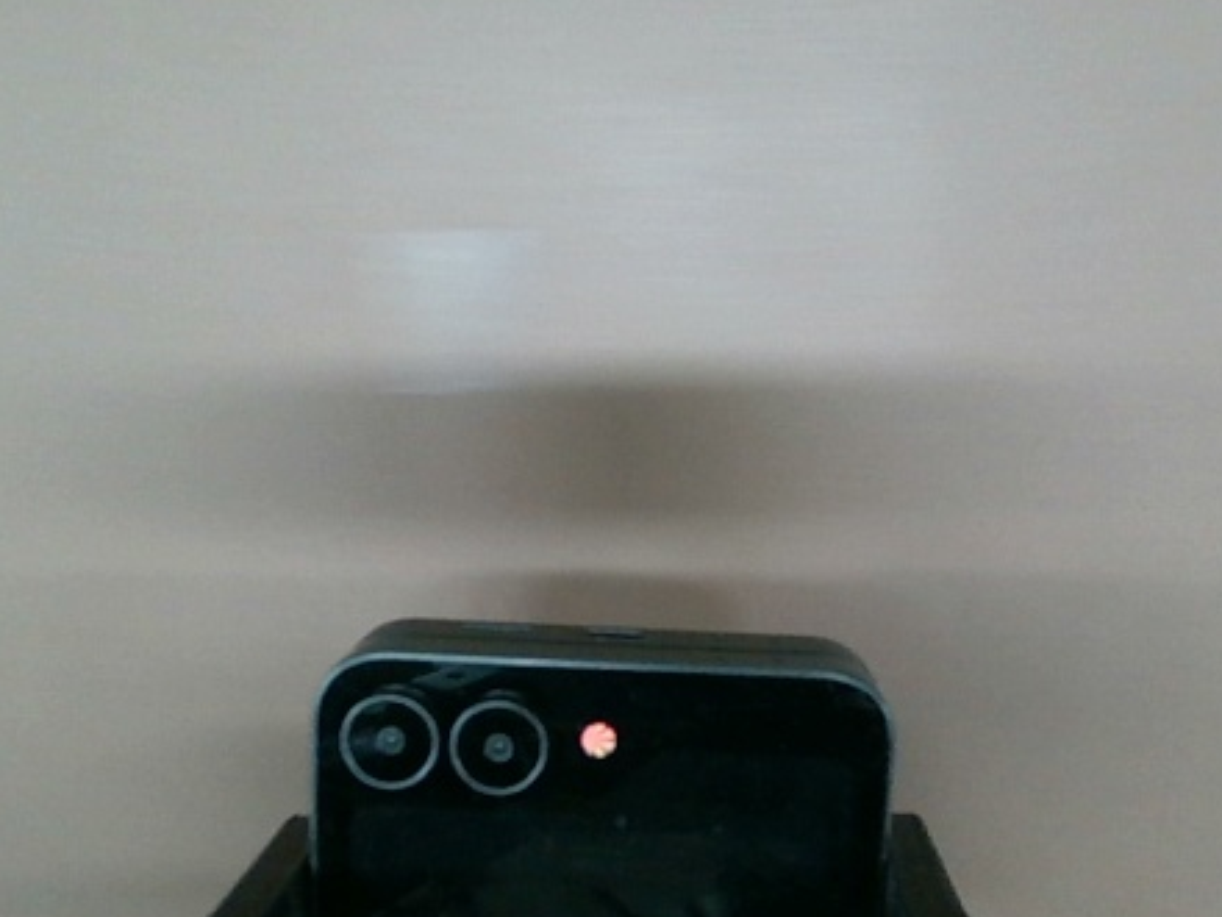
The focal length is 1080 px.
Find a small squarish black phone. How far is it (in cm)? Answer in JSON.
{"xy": [595, 840], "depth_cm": 13.0}
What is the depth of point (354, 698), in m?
0.129
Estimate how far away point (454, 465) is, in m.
0.208
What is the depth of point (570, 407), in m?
0.207
